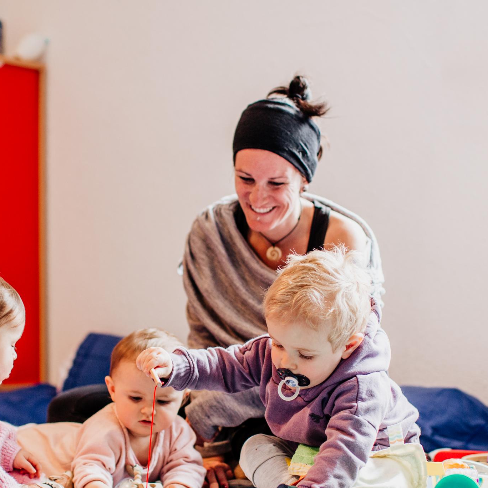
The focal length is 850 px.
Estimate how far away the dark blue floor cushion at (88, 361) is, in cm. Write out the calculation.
Edge pixels: (62, 390), (120, 337)
Actual size ≈ 27.8 cm
Apparent size = √((120 - 62)² + (390 - 337)²) = 79 px
Distance from the camera = focal length · actual size / apparent size = 850 · 27.8 / 79 = 299.1 cm
